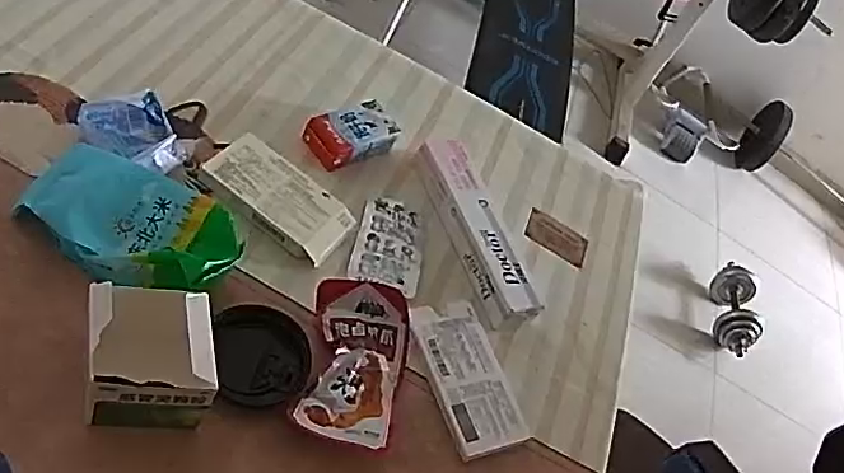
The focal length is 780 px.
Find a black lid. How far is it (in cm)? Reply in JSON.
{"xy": [259, 346], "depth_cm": 60.5}
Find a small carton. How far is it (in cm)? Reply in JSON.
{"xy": [152, 369], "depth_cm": 47.1}
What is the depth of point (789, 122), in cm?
247.7
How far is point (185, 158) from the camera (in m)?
0.71
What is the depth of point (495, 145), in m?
0.88
